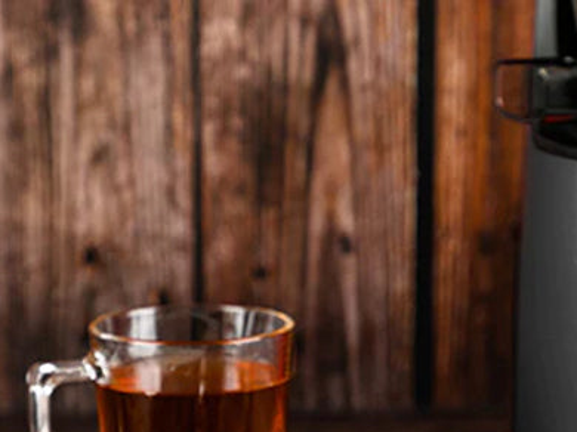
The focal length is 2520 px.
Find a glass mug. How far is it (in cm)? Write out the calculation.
Position in the image: (181, 404)
Endpoints: (27, 378), (284, 425)
Span in the image = √((284 − 27)² + (425 − 378)²) = 261 px
Physical span ≈ 11.2 cm
Distance = focal length × physical span ÷ span in the image = 2520 × 11.2 ÷ 261 = 108.1 cm
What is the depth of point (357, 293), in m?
1.34
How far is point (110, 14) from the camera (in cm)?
129.8
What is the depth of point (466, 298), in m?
1.35
